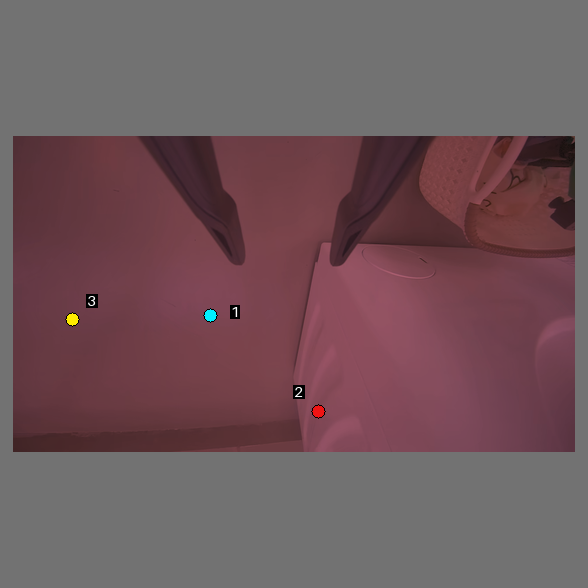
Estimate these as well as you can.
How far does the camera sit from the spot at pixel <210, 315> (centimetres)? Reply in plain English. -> Roughly 44.2 cm from the viewpoint.
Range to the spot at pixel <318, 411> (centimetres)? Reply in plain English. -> 35.3 cm from the camera.
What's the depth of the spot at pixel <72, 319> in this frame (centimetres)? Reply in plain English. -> 39.6 cm.
